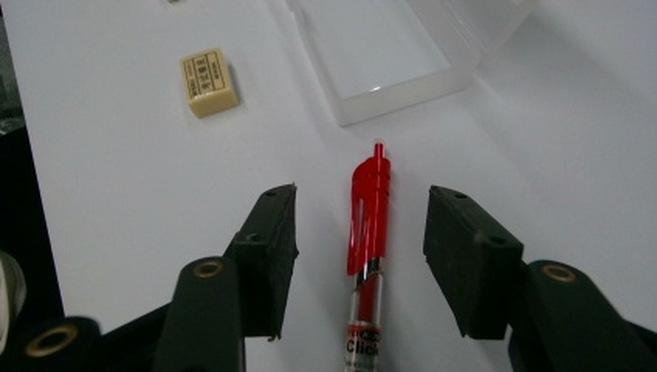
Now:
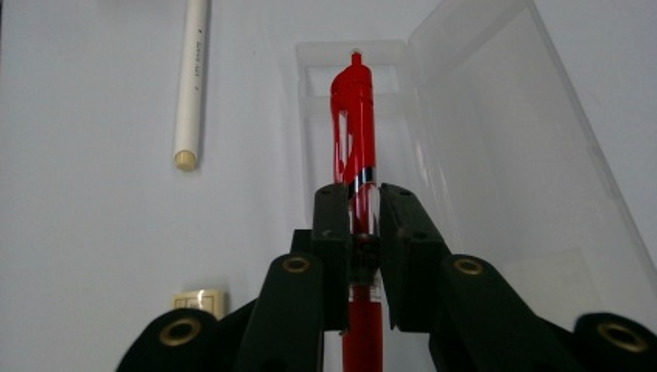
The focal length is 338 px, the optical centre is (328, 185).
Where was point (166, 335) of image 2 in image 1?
on the gripper
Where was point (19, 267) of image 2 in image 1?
[44, 93]
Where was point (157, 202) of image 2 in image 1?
[153, 26]
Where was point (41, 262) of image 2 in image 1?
[62, 86]
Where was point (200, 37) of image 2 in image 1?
out of view
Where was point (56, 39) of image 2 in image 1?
out of view
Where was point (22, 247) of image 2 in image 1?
[43, 80]
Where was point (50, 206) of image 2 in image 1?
[60, 51]
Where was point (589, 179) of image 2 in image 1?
out of view
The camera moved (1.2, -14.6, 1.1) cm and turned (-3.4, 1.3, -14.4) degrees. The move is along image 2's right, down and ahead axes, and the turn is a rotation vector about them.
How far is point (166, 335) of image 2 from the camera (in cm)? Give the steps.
Match in image 1: it moves with the camera, so can't triangulate
Estimated depth ≈ 5.4 cm
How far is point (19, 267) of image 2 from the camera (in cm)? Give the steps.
Match in image 1: (44, 93)
Lens distortion: small
Corrected for the turn = (44, 93) rotated by (3.4, -1.3, 14.4) degrees = (59, -3)
Parallax in y = -3 - 267 = -270 px
Pixels from centre = -3 - 185 = -188 px
Depth = (focal length * move down - pixels from centre * move ahead) / parallax = (338 * (-14.6) - (-188) * 1.1) / (-270) = (-4934.8 - (-206.8)) / (-270) = -4728 / (-270) = 17.5 cm
